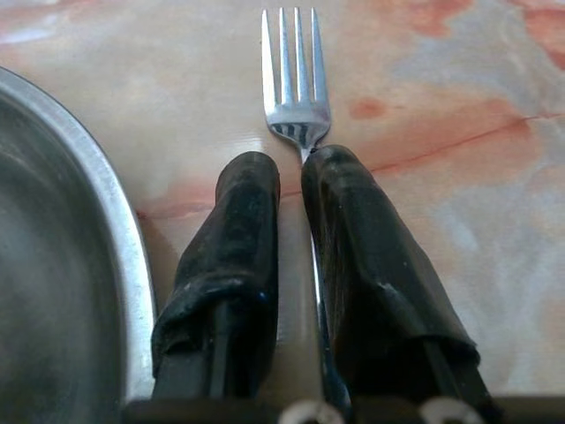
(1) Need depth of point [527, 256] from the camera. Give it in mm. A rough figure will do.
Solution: Somewhere near 107 mm.
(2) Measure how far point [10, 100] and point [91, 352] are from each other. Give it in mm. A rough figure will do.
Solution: Best guess: 66 mm.
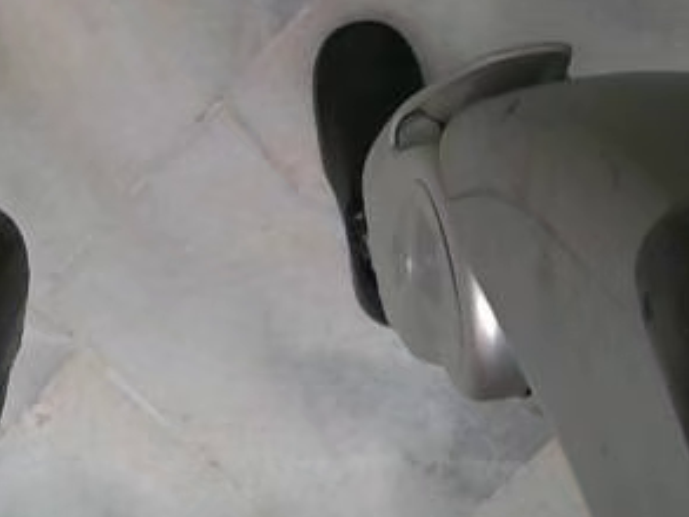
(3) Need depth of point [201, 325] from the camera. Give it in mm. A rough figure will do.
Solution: Somewhere near 613 mm.
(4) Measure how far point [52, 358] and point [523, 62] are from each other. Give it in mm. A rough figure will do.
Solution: Best guess: 424 mm.
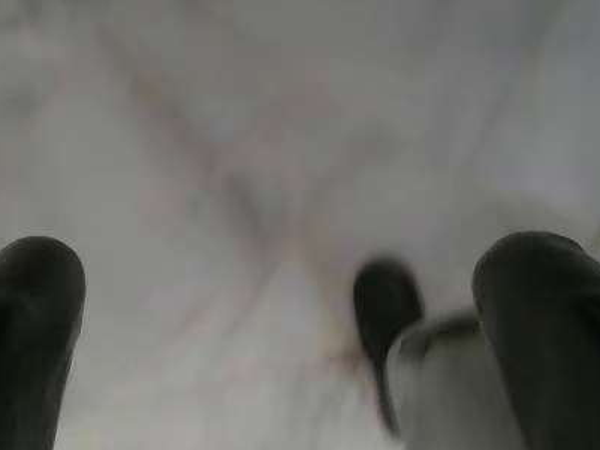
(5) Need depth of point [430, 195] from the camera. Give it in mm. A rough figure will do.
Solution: Somewhere near 617 mm.
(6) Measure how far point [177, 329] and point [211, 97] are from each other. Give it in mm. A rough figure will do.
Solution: Best guess: 238 mm.
